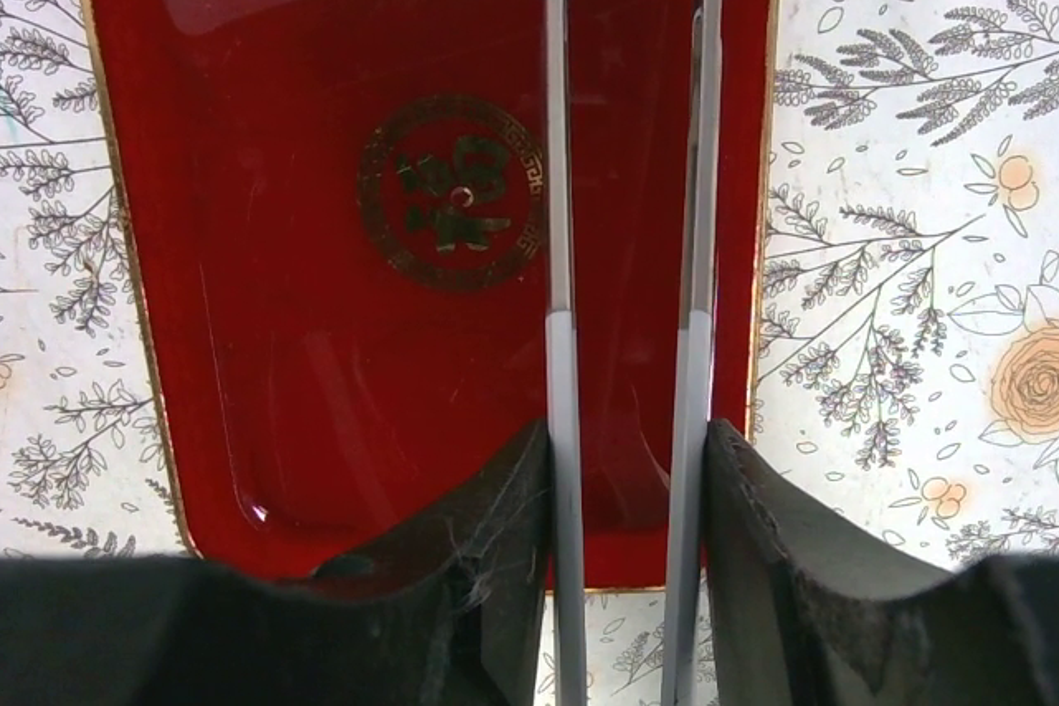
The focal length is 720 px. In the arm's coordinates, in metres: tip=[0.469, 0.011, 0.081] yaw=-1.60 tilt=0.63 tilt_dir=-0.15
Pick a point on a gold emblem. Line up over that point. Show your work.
Gold emblem: at (456, 189)
Where the gripper would land: (609, 347)
Gap right in the picture ≈ -0.043 m
Gap up in the picture ≈ 0.048 m
Picture right, in the arm's axes = (cos(yaw), sin(yaw)) = (cos(-1.60), sin(-1.60)) = (-0.029, -1.000)
Picture up, in the arm's axes = (-sin(yaw), cos(yaw)) = (1.000, -0.029)
Move = gap right · picture right + gap up · picture up = -0.043 · (-0.029, -1.000) + 0.048 · (1.000, -0.029) = (0.049, 0.042) m
New position = tip + move = (0.469, 0.011) + (0.049, 0.042) = (0.518, 0.053) m
Distance to move = √(0.049² + 0.042²) = 0.065 m
Lined up before moving (within 0.02 m)? 0.065 ≥ 0.02, so no
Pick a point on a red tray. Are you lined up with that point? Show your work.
Red tray: at (306, 356)
Where the gripper would land: (609, 347)
Gap right in the picture ≈ -0.091 m
Gap up in the picture ≈ -0.001 m
Picture right, in the arm's axes = (cos(yaw), sin(yaw)) = (cos(-1.60), sin(-1.60)) = (-0.029, -1.000)
Picture up, in the arm's axes = (-sin(yaw), cos(yaw)) = (1.000, -0.029)
Move = gap right · picture right + gap up · picture up = -0.091 · (-0.029, -1.000) + (-0.001) · (1.000, -0.029) = (0.002, 0.091) m
New position = tip + move = (0.469, 0.011) + (0.002, 0.091) = (0.471, 0.102) m
Distance to move = √(0.002² + 0.091²) = 0.091 m
Lined up (within 0.02 m)? 0.091 ≥ 0.02, so no
